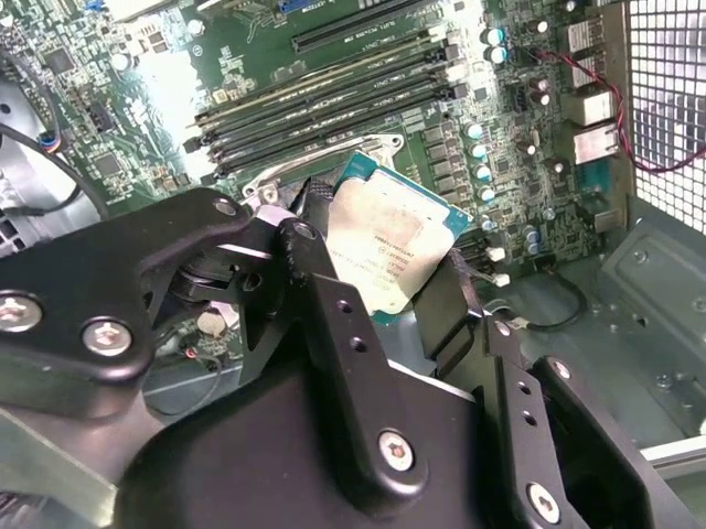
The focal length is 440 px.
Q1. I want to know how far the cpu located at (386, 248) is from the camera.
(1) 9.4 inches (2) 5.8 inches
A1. (2)

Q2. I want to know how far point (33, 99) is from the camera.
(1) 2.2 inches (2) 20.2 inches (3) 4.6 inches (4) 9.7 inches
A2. (4)

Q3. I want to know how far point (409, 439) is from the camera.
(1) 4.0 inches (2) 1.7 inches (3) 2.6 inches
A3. (3)

